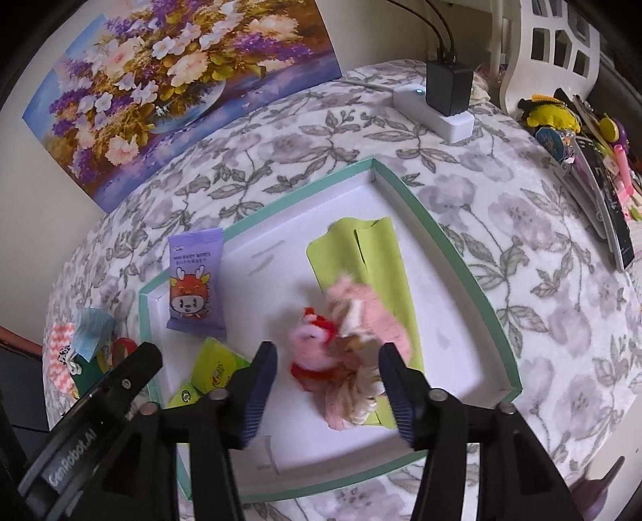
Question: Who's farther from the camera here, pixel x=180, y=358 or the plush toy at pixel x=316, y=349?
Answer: Pixel x=180, y=358.

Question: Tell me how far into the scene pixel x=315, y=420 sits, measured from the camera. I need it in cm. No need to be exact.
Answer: 17 cm.

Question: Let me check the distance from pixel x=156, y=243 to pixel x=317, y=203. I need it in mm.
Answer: 241 mm.

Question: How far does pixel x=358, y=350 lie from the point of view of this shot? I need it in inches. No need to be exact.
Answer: 5 in.

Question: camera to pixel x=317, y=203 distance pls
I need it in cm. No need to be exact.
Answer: 23 cm.

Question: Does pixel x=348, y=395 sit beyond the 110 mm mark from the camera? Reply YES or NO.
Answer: YES.

